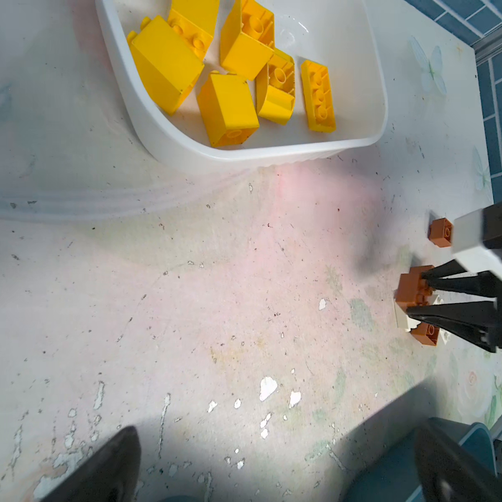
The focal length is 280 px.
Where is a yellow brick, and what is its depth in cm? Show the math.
Pixel: (233, 87)
Edges: (201, 115), (253, 101)
Size in pixels = √((253 - 201)² + (115 - 101)²) = 54 px
Physical size ≈ 4.4 cm
Distance = focal length · physical size / size in pixels = 280 · 4.4 / 54 = 22.8 cm
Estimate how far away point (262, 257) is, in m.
0.268
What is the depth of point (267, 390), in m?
0.263
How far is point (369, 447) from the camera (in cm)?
33.8
